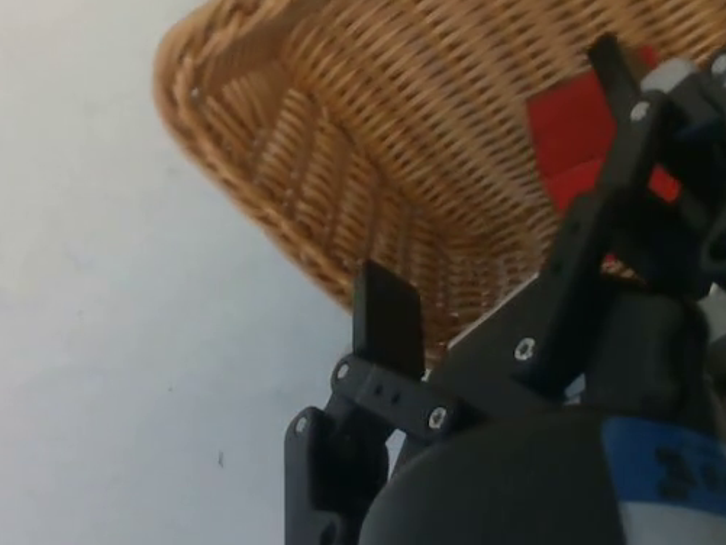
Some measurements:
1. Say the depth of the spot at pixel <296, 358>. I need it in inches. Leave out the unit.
19.0
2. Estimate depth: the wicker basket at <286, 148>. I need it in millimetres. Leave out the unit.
343
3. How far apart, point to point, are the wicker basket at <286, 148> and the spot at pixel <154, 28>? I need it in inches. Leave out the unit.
2.8
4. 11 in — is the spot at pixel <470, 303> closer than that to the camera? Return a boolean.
false
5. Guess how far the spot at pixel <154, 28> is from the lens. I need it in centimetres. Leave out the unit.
35.3
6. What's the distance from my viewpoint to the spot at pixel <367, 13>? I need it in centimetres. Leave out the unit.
33.3
